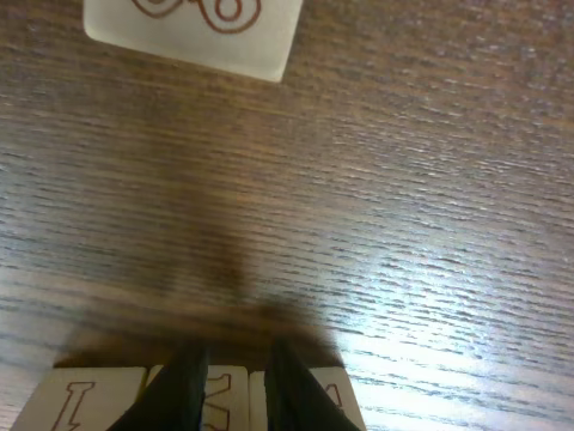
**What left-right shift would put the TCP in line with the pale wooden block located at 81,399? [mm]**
Roughly 41 mm left for the pale wooden block located at 81,399.

